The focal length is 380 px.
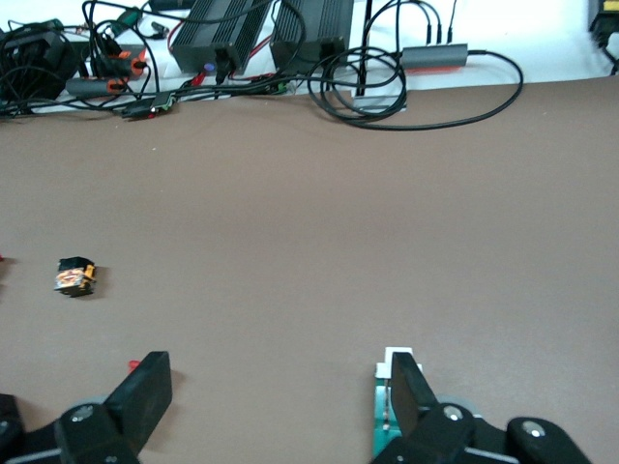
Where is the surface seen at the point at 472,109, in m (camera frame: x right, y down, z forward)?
(0.220, -0.174, 0.512)

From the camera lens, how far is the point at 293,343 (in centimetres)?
39.6

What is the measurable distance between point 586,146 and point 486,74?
0.571 feet

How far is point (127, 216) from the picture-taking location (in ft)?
1.726

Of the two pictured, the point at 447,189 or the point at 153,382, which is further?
the point at 447,189

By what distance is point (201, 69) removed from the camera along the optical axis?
650mm

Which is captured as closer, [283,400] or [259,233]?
[283,400]

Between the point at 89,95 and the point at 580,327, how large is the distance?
80.5 centimetres

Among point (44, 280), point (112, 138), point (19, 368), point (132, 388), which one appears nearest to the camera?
point (132, 388)

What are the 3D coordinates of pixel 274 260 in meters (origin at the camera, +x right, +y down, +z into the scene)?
(-0.046, 0.029, 0.449)

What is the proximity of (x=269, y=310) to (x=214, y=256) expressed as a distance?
10.6cm

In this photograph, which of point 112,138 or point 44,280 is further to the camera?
point 112,138

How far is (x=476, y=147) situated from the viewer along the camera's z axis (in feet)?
1.579

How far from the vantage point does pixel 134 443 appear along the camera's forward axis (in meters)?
0.121

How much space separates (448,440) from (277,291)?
0.342m

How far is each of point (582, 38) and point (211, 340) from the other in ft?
2.227

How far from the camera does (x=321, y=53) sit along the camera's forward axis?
0.582m

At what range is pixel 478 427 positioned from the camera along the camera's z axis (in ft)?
0.336

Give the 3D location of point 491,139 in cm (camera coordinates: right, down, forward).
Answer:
(23.3, -12.5, 48.3)

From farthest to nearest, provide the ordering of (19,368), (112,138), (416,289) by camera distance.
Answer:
(112,138) → (19,368) → (416,289)

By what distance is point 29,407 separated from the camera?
410mm

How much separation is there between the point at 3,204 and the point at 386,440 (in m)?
0.649

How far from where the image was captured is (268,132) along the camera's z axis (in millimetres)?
559
